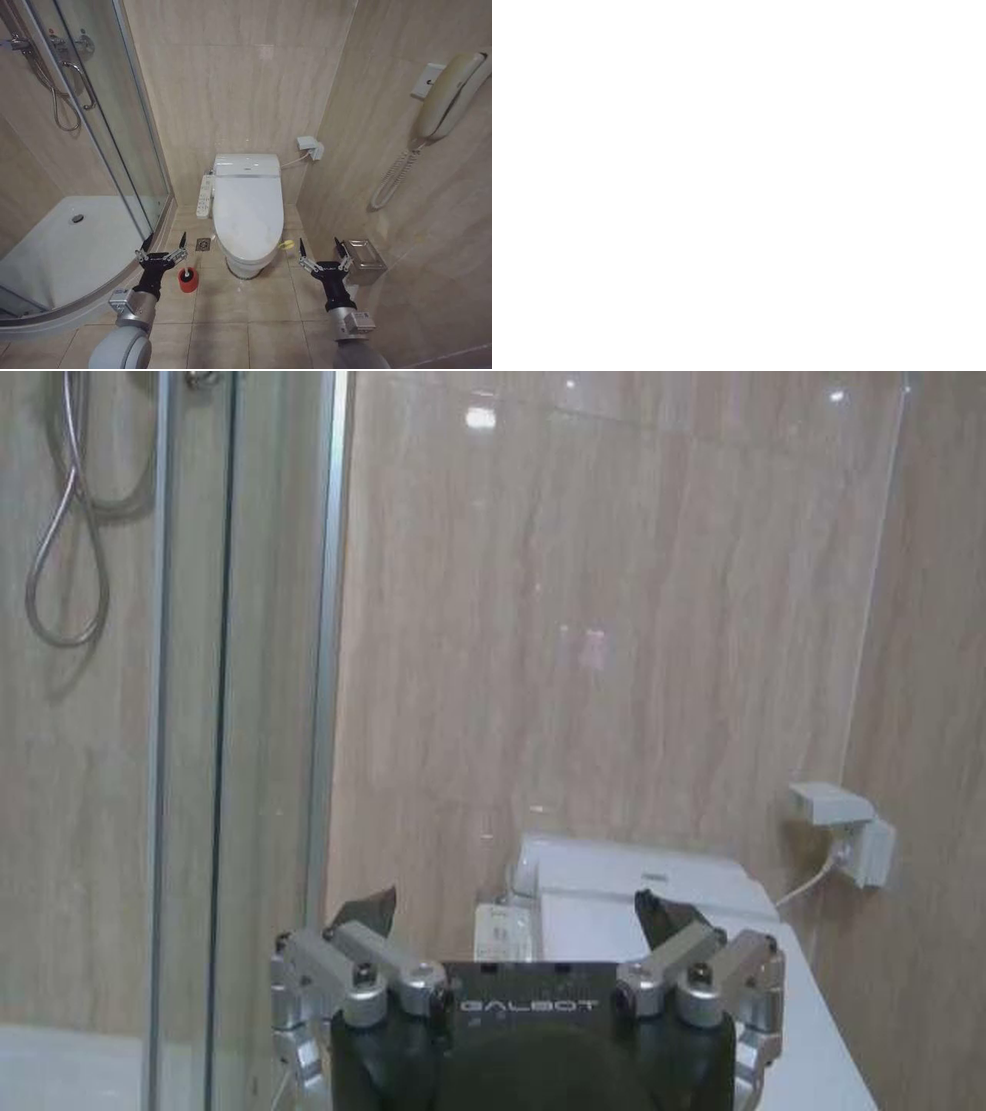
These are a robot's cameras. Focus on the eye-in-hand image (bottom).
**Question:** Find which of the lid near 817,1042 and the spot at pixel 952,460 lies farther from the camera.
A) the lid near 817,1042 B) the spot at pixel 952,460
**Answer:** B

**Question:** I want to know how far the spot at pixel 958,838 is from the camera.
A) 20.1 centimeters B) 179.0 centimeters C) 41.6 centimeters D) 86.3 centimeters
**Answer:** D

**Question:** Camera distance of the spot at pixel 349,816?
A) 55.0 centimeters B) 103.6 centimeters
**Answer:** B

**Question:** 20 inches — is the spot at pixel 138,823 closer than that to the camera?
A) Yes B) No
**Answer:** B

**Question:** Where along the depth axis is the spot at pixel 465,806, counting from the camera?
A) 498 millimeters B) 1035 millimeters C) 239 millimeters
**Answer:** B

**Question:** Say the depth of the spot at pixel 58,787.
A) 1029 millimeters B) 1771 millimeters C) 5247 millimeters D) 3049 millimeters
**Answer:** A

